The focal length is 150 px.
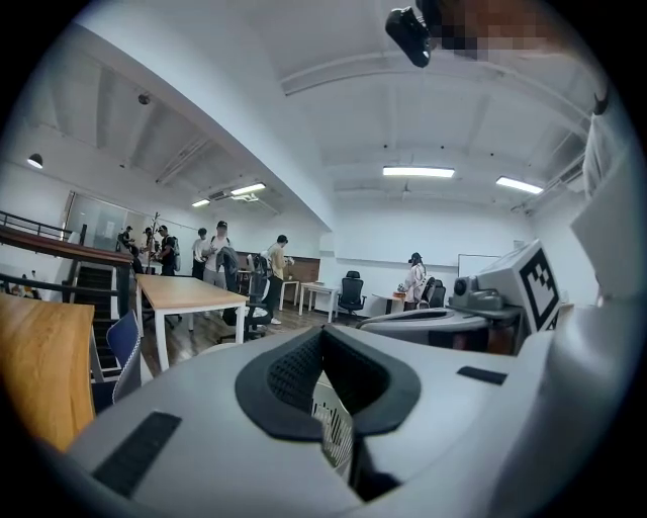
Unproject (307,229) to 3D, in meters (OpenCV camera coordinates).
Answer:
(-0.444, -0.819, 4.448)

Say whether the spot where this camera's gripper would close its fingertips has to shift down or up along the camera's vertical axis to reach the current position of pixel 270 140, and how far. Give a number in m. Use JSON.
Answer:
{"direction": "up", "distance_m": 1.429}

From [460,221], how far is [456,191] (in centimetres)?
79.1

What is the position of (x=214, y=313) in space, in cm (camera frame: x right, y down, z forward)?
(-203.1, 106.3, 242.0)

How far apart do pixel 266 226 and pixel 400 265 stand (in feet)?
13.984

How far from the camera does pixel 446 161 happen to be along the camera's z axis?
7.611 feet

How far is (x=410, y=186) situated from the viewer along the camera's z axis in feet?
11.060

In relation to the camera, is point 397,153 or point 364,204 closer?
point 397,153

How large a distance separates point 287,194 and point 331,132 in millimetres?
1528

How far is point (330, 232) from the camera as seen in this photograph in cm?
407.8

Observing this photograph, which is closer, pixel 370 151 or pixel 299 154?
pixel 299 154

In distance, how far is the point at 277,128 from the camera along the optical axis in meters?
1.565

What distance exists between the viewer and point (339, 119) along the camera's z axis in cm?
204.9

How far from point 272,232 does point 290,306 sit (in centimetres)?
240.4

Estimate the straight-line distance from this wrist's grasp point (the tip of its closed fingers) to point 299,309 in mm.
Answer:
3654

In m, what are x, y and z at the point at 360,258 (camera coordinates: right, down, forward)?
(0.972, 0.045, 3.865)

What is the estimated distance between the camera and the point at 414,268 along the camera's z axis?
247.7 cm

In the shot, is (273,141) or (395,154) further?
(395,154)

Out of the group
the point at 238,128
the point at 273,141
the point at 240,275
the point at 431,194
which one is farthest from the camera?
the point at 240,275

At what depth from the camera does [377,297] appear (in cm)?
362.3

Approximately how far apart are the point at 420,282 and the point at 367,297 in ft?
5.222

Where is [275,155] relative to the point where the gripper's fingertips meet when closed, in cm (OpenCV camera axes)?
(-58.3, -128.9, 149.9)

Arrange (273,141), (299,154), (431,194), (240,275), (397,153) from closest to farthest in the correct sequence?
(273,141) → (299,154) → (397,153) → (431,194) → (240,275)

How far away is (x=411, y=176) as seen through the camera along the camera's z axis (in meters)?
3.006

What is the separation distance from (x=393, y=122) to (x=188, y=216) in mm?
6639

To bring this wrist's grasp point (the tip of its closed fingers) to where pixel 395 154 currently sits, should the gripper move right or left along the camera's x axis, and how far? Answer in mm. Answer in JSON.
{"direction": "right", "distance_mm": 1468}

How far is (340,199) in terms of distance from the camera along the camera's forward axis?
4.258 m
